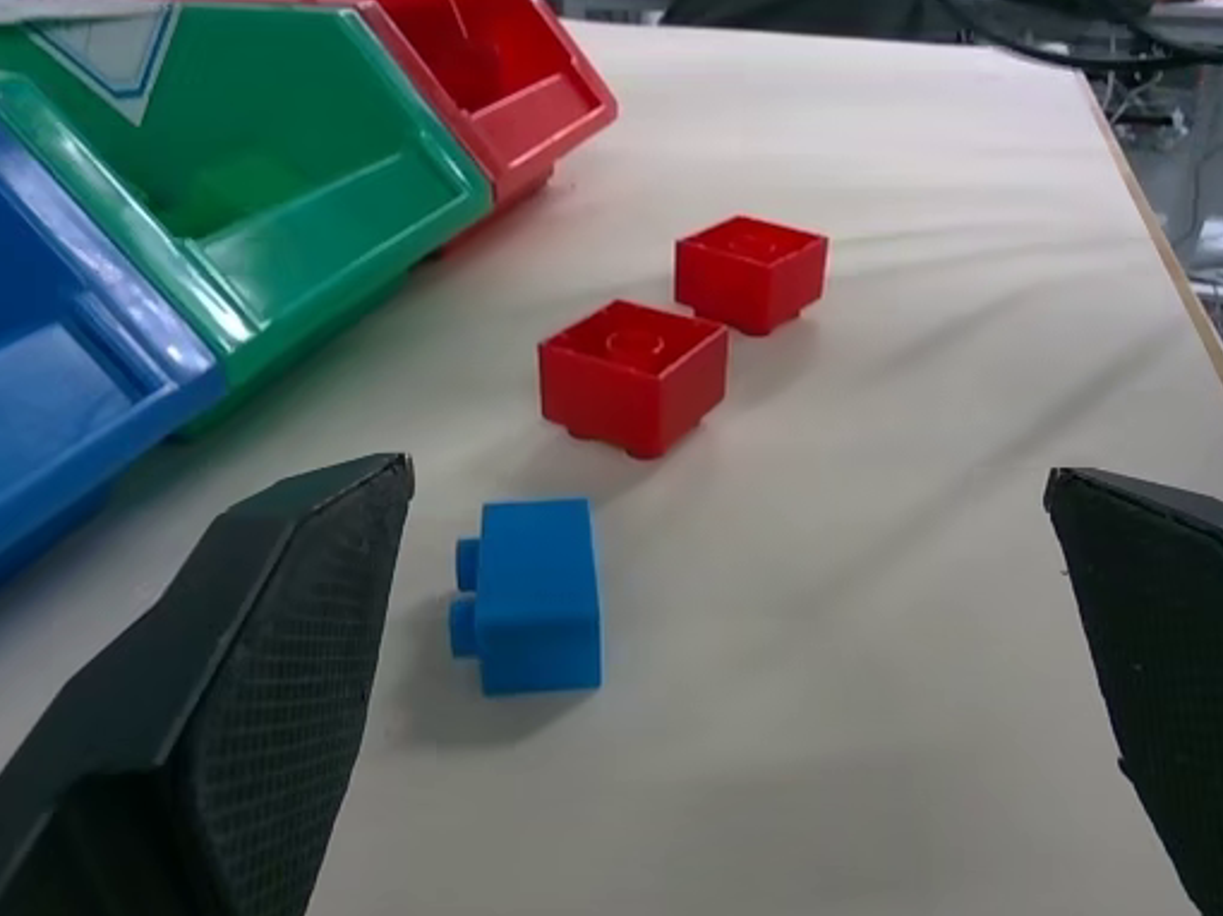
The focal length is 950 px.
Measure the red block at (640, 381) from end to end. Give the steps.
Physical size ≈ 4.3 cm
Edges: (541, 357), (718, 400)
Size in pixels = √((718 - 541)² + (400 - 357)²) = 182 px
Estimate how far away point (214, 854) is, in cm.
6.1
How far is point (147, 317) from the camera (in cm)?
17.3
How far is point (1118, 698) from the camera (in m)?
0.089
